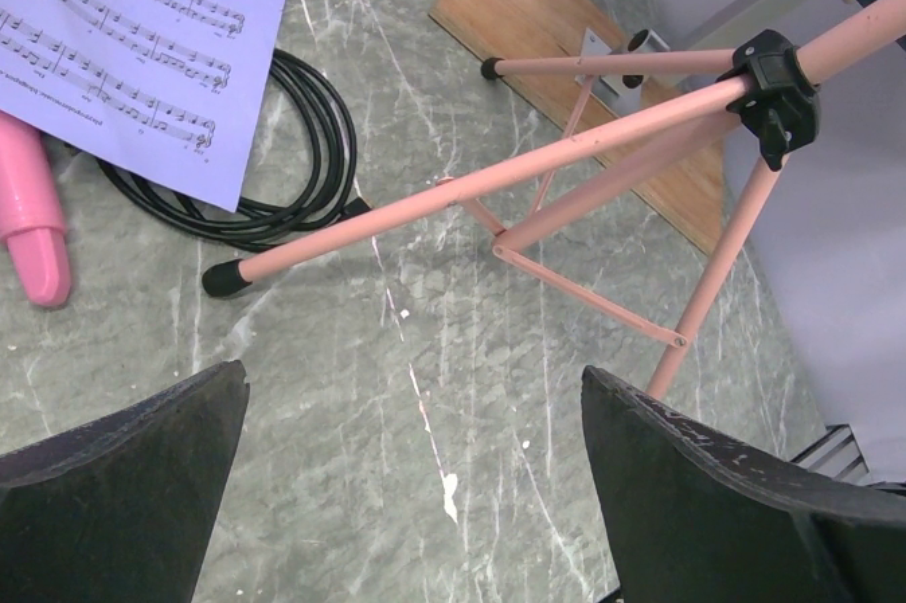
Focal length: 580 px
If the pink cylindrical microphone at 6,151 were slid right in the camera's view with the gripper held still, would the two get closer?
Yes
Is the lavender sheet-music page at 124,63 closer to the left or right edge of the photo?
Left
